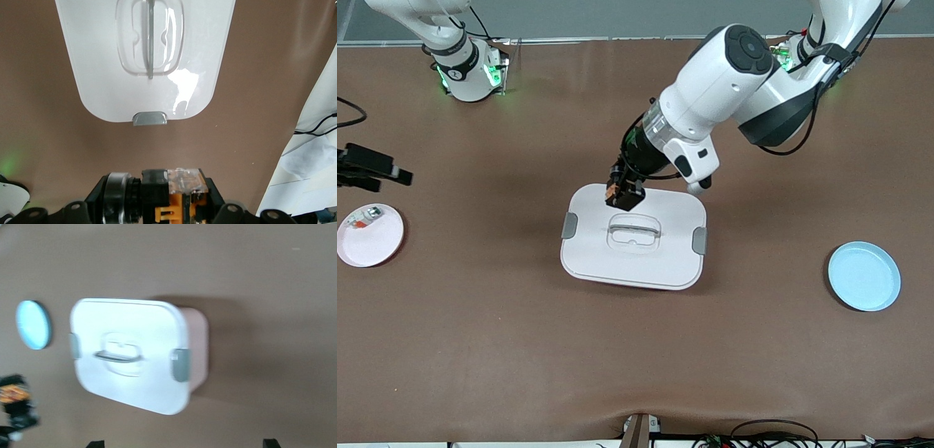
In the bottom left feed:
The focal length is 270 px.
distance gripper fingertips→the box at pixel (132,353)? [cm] 43.6
